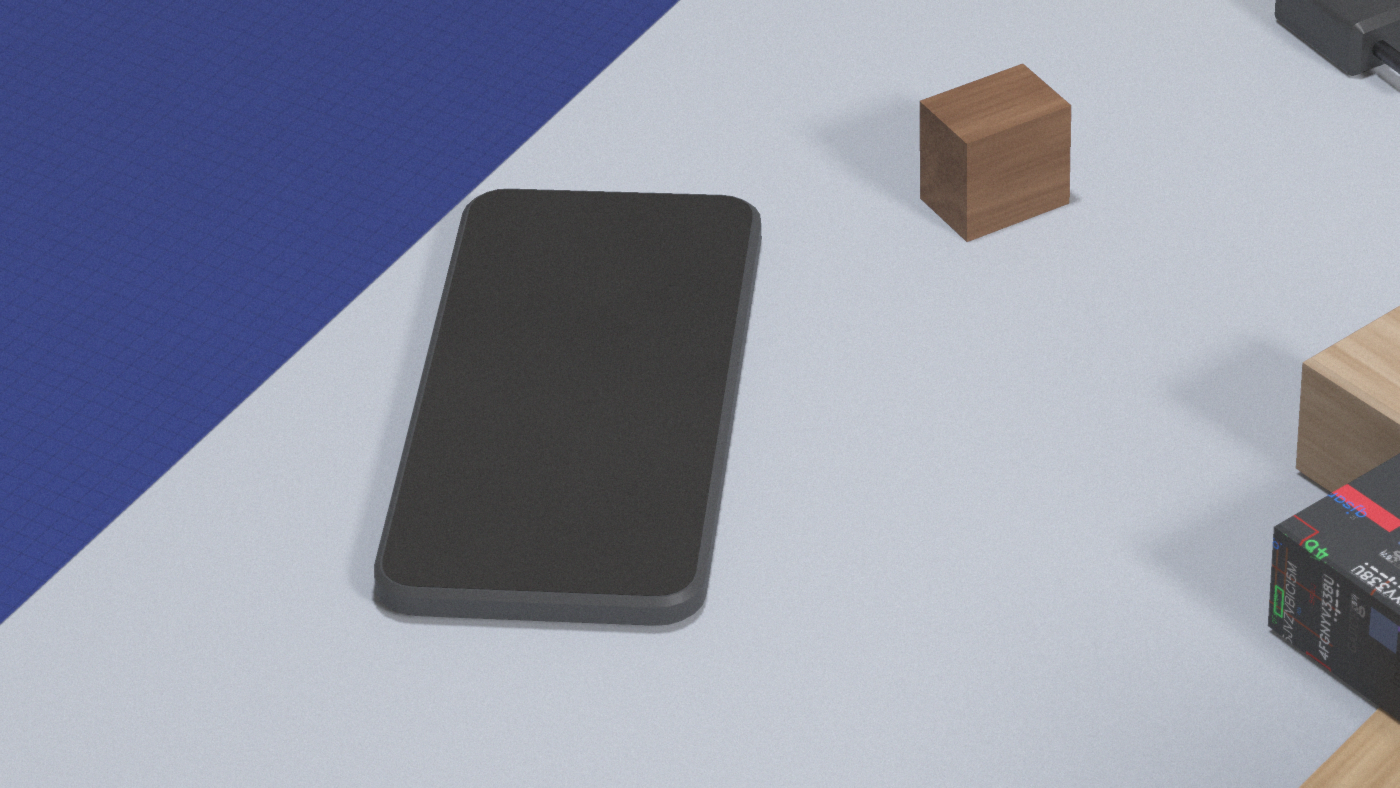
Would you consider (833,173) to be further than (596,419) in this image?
Yes

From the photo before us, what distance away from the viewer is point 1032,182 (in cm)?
100.2

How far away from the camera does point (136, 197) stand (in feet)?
8.08

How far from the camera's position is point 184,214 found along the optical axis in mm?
2447

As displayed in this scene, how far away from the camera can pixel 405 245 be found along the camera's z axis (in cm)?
241.5

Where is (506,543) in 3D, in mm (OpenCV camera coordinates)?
(-42, 32, 909)

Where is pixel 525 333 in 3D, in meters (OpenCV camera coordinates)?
(-0.040, -0.014, 0.967)

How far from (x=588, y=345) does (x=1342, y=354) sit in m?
0.17

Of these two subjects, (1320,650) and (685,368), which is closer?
(1320,650)

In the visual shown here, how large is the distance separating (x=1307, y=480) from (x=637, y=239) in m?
0.17

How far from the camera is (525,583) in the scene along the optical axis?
0.90 meters

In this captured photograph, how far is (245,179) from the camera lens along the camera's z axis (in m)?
2.47

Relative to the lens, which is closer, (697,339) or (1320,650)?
(1320,650)

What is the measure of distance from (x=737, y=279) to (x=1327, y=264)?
140 millimetres

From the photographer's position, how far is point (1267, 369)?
95.9 cm

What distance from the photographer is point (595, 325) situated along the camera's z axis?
968 millimetres

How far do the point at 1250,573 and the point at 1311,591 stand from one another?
3.5 centimetres

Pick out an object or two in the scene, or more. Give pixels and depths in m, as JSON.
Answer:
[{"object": "phone", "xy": [574, 410], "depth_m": 0.944}]
